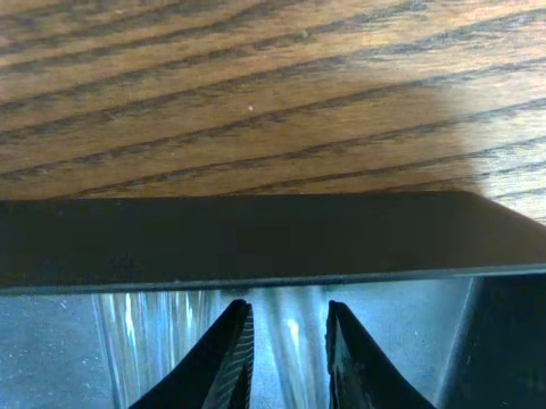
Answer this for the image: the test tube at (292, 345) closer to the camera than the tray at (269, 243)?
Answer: No.
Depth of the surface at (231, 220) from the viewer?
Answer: Estimated at 7.8 cm.
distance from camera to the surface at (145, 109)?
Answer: I'd say 8.6 cm.
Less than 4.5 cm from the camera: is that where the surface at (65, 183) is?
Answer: No.
